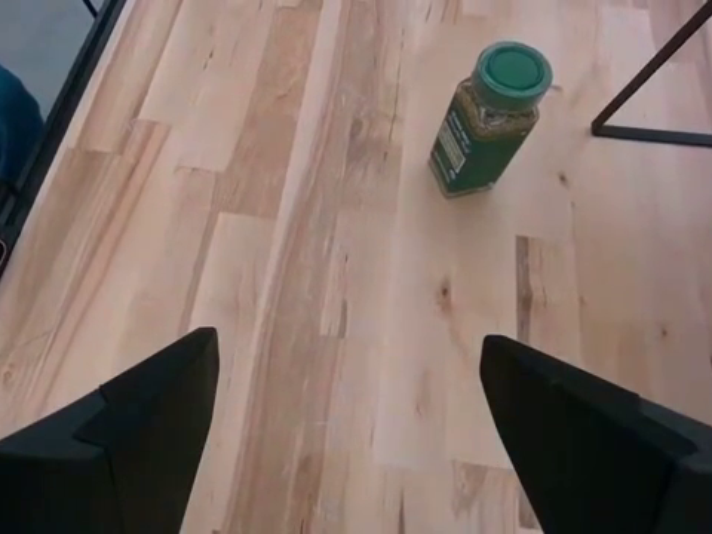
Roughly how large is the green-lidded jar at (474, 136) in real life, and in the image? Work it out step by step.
True span: about 11.0 cm
Edges: (440, 188), (534, 49)
Apparent span = sqrt((534 - 440)^2 + (188 - 49)^2) = 168 px
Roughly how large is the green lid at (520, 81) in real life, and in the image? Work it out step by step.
True span: about 4.2 cm
Edges: (476, 63), (545, 91)
Apparent span = sqrt((545 - 476)^2 + (91 - 63)^2) = 74 px
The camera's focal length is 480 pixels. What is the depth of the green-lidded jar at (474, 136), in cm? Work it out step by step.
Distance = focal length * true span / apparent span = 480 * 11.0 / 168 = 31.4 cm
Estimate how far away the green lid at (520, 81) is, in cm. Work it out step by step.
Distance = focal length * true span / apparent span = 480 * 4.2 / 74 = 27.2 cm
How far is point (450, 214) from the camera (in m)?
0.36
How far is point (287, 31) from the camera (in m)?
0.44
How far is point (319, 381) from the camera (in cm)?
31.4
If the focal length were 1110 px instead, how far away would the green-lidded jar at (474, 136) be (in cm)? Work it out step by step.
Distance = focal length * true span / apparent span = 1110 * 11.0 / 168 = 72.7 cm
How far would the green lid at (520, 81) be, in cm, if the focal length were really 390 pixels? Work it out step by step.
Distance = focal length * true span / apparent span = 390 * 4.2 / 74 = 22.1 cm
